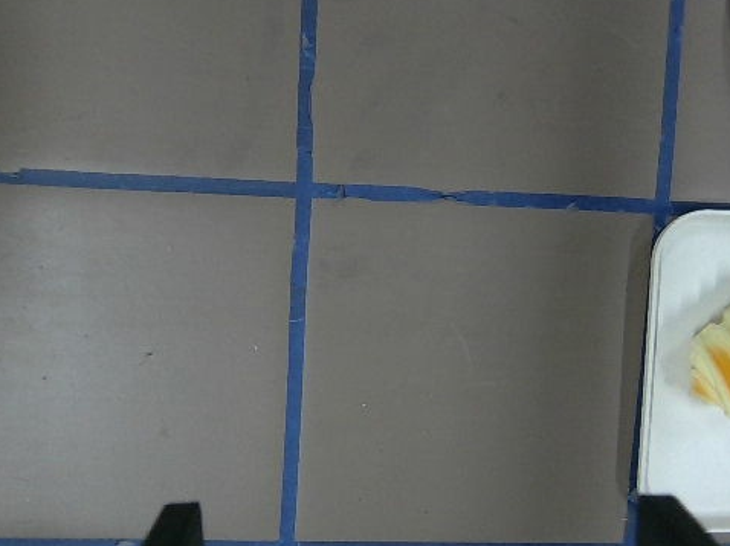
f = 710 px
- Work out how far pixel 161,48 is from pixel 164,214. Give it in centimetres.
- 10.1cm
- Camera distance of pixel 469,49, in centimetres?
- 44.4cm
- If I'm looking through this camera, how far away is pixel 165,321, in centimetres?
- 44.8cm
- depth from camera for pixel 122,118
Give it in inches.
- 17.0in
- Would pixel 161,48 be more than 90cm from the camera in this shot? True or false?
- false
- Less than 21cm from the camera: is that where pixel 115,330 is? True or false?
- false
